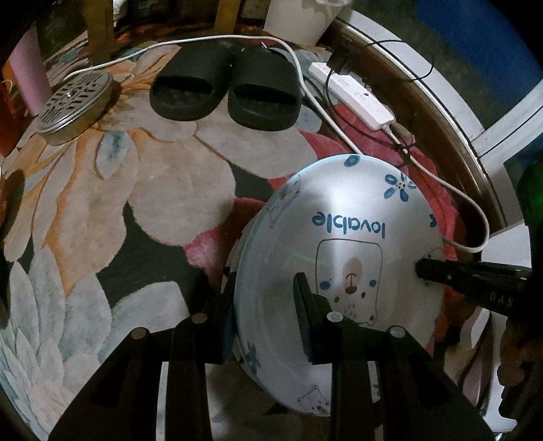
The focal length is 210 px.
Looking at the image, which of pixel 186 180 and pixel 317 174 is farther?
pixel 186 180

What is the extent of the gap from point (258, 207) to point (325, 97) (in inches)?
10.28

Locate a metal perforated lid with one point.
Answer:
[75,102]

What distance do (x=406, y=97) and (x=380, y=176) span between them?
1.439 feet

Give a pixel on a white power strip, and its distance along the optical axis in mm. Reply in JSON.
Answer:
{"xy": [353, 95], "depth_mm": 303}

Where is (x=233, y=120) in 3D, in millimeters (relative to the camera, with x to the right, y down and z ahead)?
(-47, -132, 236)

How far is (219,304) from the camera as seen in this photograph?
0.284 ft

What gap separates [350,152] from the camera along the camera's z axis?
275mm

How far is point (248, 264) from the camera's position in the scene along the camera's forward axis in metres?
0.104

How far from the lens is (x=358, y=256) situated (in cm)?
15.2

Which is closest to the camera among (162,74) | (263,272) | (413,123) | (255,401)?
(263,272)

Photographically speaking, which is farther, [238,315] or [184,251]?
[184,251]

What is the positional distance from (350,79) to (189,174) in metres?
0.378

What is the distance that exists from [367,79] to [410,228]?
49.9cm

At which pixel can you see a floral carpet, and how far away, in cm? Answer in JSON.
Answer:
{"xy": [163, 176], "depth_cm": 18.7}

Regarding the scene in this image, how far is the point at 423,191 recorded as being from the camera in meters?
0.311

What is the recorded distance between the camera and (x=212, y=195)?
0.642 feet

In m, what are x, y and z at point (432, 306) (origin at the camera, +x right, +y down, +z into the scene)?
(0.151, 0.075, 0.140)

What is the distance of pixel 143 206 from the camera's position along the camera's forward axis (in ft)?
0.564

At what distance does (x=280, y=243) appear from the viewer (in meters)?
0.126

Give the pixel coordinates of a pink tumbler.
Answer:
(27, 78)
